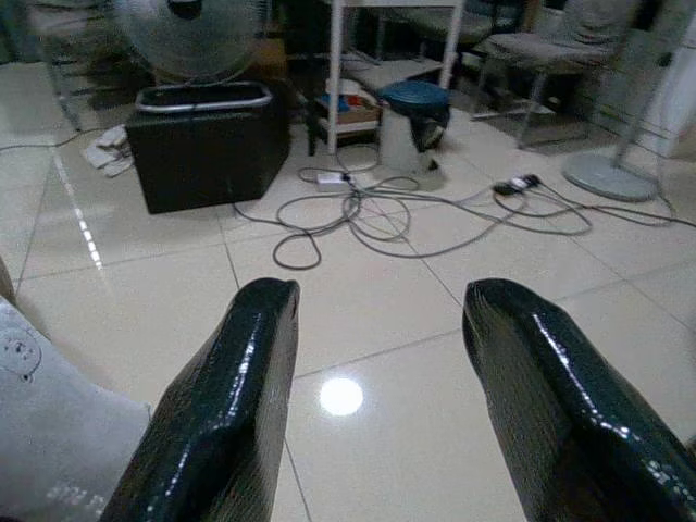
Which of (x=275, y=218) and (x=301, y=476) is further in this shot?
(x=275, y=218)

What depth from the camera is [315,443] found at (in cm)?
85.1

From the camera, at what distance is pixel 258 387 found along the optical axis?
0.063m

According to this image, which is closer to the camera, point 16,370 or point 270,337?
point 270,337

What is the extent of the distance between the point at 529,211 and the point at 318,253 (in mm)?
770

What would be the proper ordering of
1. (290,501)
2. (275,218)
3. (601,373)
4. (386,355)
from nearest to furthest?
1. (601,373)
2. (290,501)
3. (386,355)
4. (275,218)

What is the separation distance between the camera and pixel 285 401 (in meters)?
0.086

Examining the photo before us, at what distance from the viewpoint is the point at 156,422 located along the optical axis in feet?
0.199

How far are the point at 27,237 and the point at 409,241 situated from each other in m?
1.130

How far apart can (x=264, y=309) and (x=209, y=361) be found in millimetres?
14

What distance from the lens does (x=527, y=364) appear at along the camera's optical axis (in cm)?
7.1

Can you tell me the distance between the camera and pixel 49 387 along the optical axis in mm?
651

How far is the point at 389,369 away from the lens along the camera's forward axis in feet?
3.230

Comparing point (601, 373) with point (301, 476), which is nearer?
point (601, 373)

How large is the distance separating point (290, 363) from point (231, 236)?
1.293 m

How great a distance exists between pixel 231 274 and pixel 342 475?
0.614 m

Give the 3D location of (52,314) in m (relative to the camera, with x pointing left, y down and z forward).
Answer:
(0.709, 0.142, 1.075)

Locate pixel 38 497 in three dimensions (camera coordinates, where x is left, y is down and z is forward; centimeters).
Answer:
(41.9, 33.0, 61.2)

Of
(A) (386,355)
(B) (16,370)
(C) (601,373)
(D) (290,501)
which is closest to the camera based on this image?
(C) (601,373)

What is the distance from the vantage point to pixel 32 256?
1246mm

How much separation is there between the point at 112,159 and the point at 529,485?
1864mm

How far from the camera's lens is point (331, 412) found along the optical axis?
902 millimetres

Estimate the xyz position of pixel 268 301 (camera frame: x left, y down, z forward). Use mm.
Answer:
(14, 8, 80)
